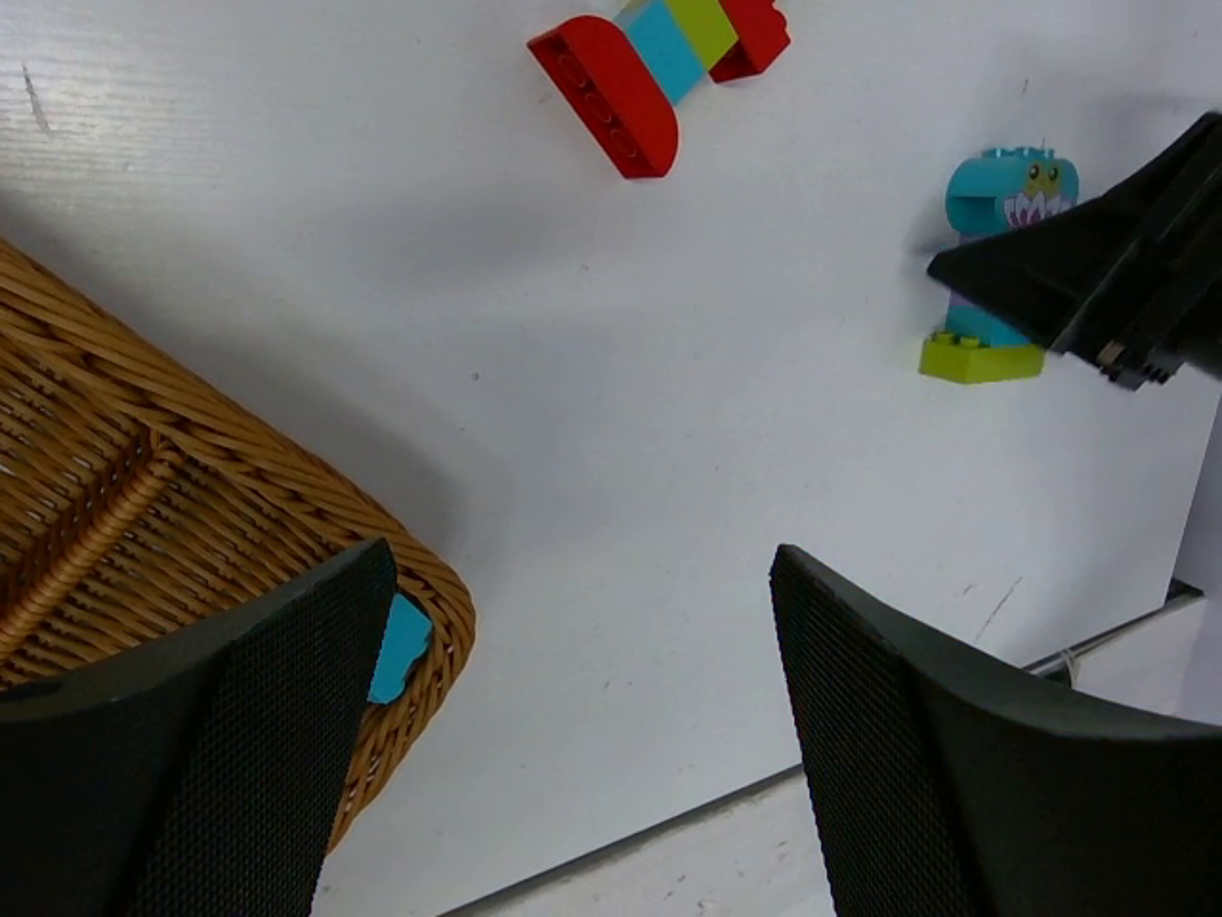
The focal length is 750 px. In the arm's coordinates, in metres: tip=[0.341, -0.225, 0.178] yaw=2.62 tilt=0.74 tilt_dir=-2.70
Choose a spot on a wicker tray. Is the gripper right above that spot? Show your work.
Wicker tray: pixel (117, 505)
Where the gripper would land: (400, 395)
Offset right in the picture: about -0.090 m
Offset up in the picture: about -0.012 m
Picture right, in the arm's axes = (cos(yaw), sin(yaw)) = (cos(2.62), sin(2.62)) = (-0.867, 0.498)
Picture up, in the arm's axes = (-sin(yaw), cos(yaw)) = (-0.498, -0.867)
Move = offset right * picture right + offset up * picture up = -0.090 * (-0.867, 0.498) + (-0.012) * (-0.498, -0.867) = (0.084, -0.034) m
New position = tip + move = (0.341, -0.225) + (0.084, -0.034) = (0.425, -0.259) m
Length of the move = sqrt(0.084^2 + (-0.034)^2) = 0.091 m
Lined up (within 0.02 m)? 0.091 >= 0.02, so no
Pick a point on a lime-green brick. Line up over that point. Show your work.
Lime-green brick: pixel (951, 358)
Where the gripper would land: (400, 395)
Offset right in the picture: about 0.292 m
Offset up in the picture: about 0.000 m
Picture right, in the arm's axes = (cos(yaw), sin(yaw)) = (cos(2.62), sin(2.62)) = (-0.867, 0.498)
Picture up, in the arm's axes = (-sin(yaw), cos(yaw)) = (-0.498, -0.867)
Move = offset right * picture right + offset up * picture up = 0.292 * (-0.867, 0.498) + 0.000 * (-0.498, -0.867) = (-0.253, 0.145) m
New position = tip + move = (0.341, -0.225) + (-0.253, 0.145) = (0.088, -0.080) m
Length of the move = sqrt((-0.253)^2 + 0.145^2) = 0.292 m
Lined up before moving (within 0.02 m)? 0.292 >= 0.02, so no
